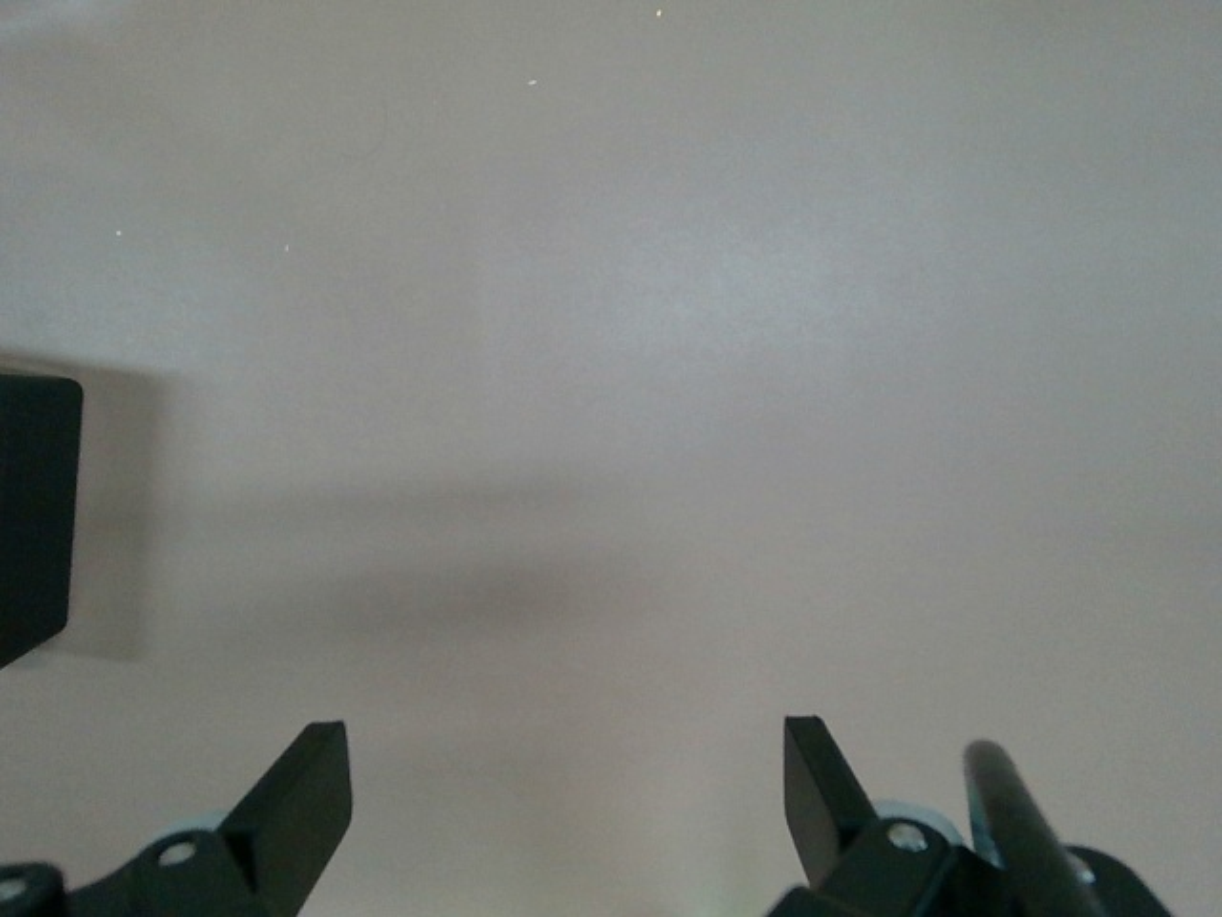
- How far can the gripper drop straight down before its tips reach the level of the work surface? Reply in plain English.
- I'd estimate 47.2 centimetres.
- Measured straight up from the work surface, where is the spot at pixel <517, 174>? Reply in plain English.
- Its height is 0.0 centimetres.
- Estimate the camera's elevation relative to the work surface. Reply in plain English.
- The camera is at 62.8 centimetres.
